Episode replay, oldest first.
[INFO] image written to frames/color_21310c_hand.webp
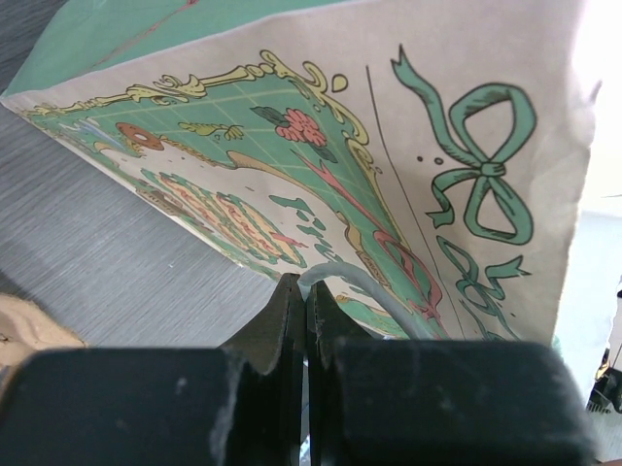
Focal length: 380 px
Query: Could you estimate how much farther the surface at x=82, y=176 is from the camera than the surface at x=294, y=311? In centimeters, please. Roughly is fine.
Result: 15 centimetres
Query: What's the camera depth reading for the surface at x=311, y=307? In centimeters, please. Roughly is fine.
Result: 11 centimetres
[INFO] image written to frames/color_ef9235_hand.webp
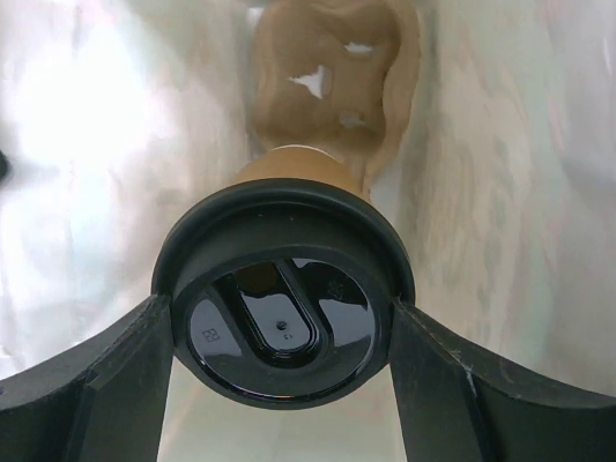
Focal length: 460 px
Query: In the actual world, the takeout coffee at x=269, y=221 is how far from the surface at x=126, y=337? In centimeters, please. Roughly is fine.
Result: 5 centimetres
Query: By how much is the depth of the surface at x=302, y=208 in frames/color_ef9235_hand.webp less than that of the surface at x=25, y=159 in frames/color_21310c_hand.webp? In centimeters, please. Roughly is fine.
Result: 9 centimetres
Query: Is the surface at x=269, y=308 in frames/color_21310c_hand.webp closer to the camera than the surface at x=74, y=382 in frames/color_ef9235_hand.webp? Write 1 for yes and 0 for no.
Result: 0
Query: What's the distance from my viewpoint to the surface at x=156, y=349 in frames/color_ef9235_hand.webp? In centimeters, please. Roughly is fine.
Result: 12 centimetres
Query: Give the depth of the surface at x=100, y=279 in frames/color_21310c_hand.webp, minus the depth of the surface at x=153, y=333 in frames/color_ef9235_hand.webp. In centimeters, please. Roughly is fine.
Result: 16 centimetres
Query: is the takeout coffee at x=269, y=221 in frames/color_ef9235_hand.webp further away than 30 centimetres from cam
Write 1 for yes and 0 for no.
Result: 0
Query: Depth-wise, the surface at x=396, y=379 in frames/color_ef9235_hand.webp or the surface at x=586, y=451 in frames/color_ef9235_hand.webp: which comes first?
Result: the surface at x=586, y=451 in frames/color_ef9235_hand.webp
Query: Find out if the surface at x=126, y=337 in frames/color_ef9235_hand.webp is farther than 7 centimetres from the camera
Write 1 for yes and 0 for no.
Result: 1
